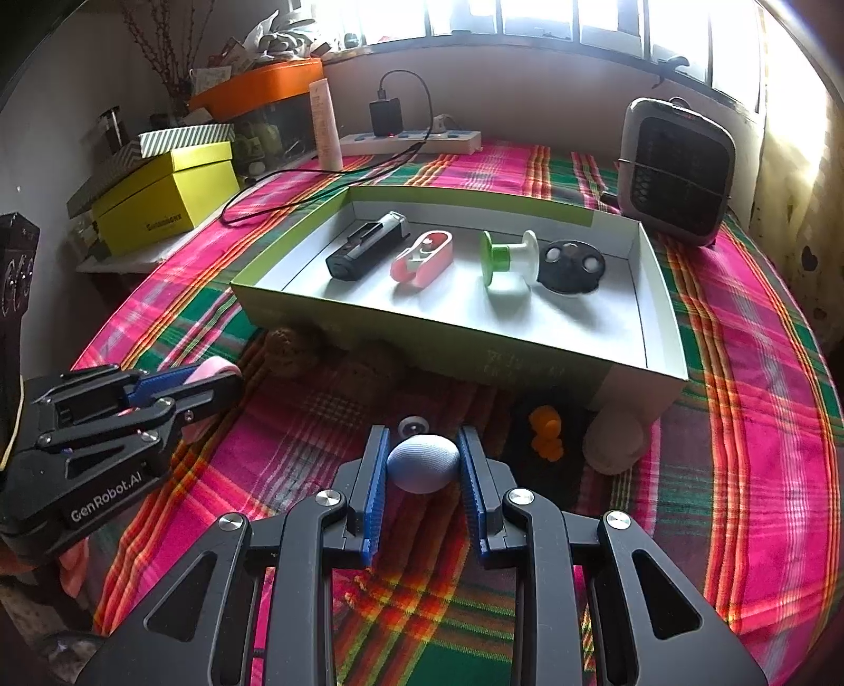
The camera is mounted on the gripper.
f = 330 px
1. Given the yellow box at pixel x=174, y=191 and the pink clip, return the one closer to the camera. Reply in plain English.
The pink clip.
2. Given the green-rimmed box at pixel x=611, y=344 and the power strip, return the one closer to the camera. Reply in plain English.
The green-rimmed box.
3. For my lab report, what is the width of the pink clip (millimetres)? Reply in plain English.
roughly 26 millimetres
